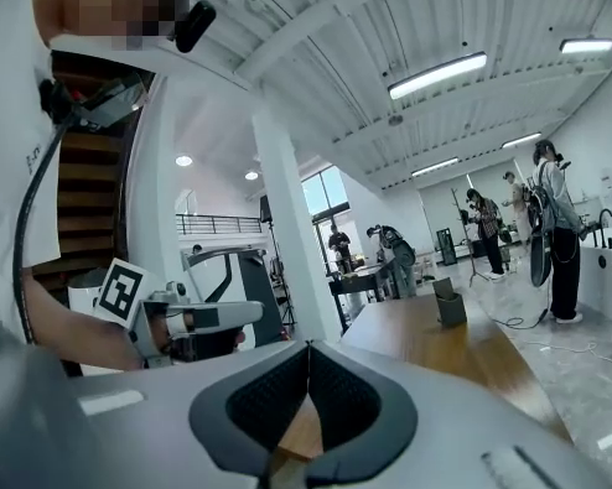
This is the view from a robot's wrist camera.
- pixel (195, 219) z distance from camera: 6.5 m
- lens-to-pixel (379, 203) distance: 5.6 m
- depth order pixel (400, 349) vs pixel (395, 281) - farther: pixel (395, 281)
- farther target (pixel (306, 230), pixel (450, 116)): pixel (450, 116)
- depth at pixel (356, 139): 2.7 m
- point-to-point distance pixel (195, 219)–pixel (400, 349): 7.6 m
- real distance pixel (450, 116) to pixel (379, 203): 3.4 m
